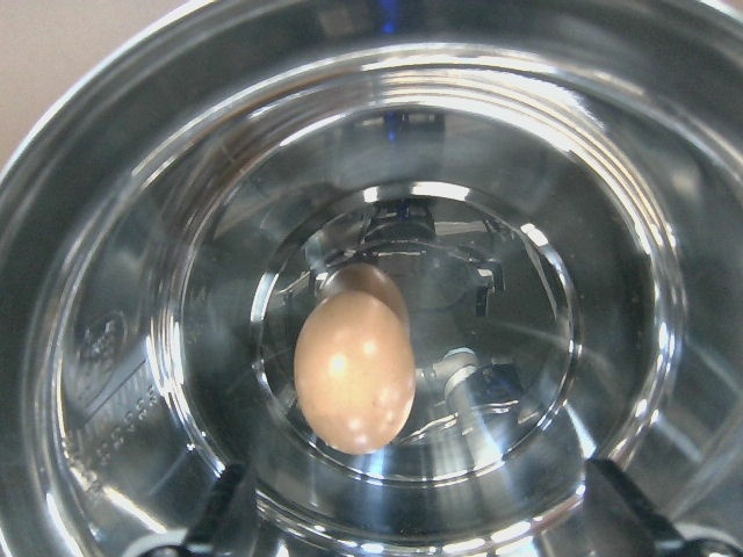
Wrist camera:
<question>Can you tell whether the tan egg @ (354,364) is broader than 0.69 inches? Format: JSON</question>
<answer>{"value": true}</answer>
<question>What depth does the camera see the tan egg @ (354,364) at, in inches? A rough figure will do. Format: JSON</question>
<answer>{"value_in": 7}</answer>
